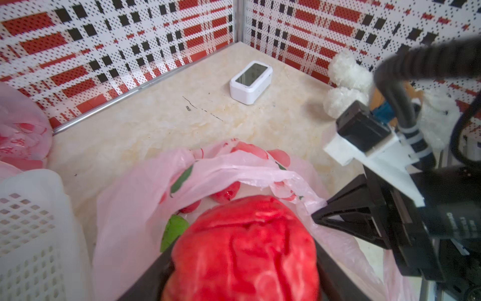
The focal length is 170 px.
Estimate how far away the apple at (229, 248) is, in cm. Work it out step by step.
True size ~ 5.9 cm
Edge pixels: (173, 248), (315, 248)
Apparent size = 315 - 173 = 142 px
Distance from the camera = focal length * true size / apparent size = 170 * 5.9 / 142 = 7.1 cm
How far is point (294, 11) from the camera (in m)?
0.522
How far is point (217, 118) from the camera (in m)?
0.439
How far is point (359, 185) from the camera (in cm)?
18.7
